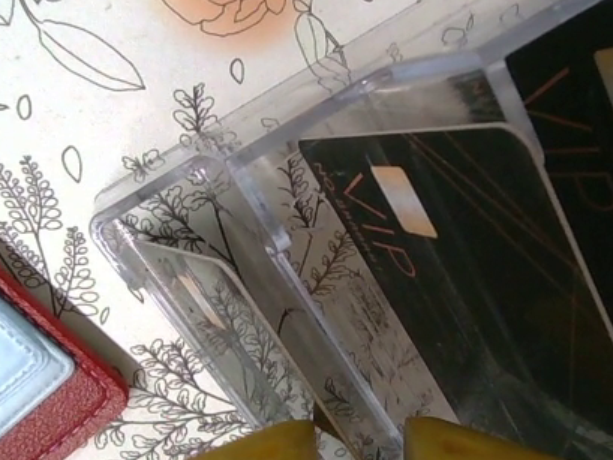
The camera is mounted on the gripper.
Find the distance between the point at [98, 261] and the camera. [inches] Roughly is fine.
Looks like 5 inches.
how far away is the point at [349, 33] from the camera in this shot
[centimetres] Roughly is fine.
Somewhere near 12 centimetres.
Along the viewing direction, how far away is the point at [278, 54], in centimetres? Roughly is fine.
Around 12 centimetres.
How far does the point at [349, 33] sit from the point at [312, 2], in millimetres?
roughly 10 millimetres
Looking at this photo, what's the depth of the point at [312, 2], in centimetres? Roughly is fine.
It's about 12 centimetres away.
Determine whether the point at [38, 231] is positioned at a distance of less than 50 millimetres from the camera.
No
